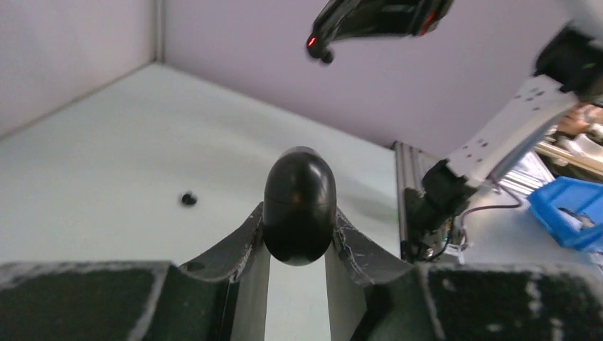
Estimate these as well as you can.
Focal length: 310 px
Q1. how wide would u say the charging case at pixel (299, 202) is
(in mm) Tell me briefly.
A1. 23 mm

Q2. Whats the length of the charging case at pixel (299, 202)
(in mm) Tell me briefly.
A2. Approximately 38 mm.

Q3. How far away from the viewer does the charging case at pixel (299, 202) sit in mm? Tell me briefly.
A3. Close to 92 mm.

